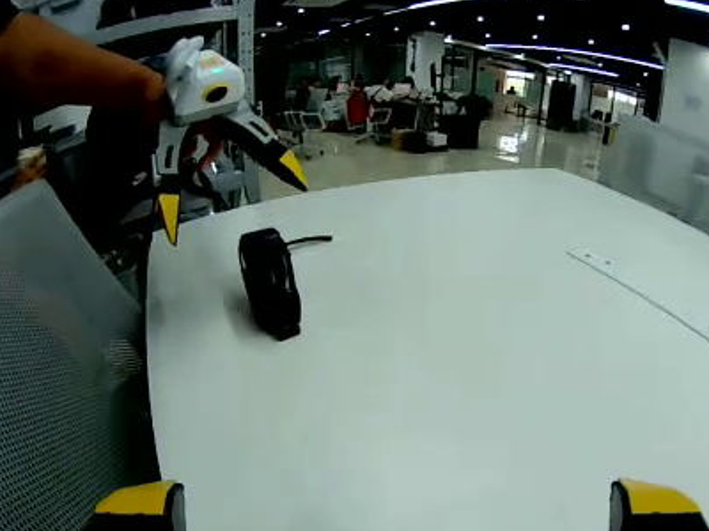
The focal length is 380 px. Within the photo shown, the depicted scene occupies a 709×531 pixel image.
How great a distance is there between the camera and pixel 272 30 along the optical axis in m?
5.794

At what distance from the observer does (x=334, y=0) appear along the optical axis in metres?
4.675

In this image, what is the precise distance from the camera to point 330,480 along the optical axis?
21.8 cm

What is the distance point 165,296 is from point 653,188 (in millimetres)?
1246

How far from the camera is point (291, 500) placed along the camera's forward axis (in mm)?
204

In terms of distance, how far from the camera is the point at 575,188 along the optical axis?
89.5cm

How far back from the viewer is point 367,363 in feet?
1.045

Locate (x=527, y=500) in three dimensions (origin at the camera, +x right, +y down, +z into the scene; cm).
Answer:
(11.1, 15.3, 19.1)

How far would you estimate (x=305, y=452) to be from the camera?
0.238 metres

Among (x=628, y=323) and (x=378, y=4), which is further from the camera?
(x=378, y=4)

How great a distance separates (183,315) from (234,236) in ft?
0.713

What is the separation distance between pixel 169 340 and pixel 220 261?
0.174 m

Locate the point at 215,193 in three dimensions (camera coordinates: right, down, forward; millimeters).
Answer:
(-436, -230, 1105)

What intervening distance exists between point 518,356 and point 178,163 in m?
0.382

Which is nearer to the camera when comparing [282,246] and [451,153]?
[282,246]

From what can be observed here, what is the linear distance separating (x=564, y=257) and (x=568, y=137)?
215.23 inches

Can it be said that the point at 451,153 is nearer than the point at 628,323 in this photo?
No

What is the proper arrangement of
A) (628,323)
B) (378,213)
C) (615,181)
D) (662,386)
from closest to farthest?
(662,386) → (628,323) → (378,213) → (615,181)

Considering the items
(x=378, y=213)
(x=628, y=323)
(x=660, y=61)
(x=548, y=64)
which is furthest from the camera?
(x=548, y=64)

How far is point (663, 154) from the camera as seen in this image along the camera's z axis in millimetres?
828

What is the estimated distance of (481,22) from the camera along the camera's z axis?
5429 mm

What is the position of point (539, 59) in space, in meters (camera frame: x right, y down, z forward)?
(3.053, -3.745, 5.263)

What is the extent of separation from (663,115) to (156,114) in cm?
589.8
